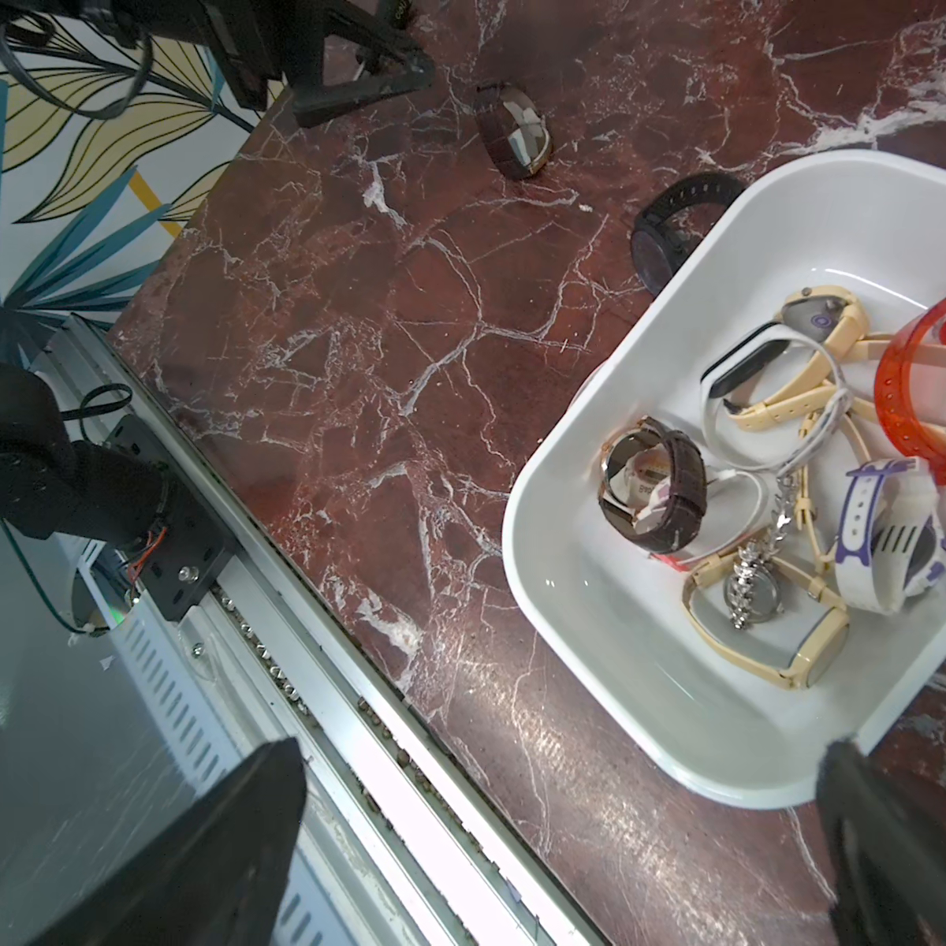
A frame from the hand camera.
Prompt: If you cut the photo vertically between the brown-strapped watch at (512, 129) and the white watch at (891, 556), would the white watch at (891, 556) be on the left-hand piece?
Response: no

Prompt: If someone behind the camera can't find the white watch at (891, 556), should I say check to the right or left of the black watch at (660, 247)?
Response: right

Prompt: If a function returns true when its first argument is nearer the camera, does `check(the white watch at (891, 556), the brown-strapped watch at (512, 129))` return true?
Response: yes

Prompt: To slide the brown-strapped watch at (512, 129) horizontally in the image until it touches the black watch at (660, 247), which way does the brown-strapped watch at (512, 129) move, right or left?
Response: right

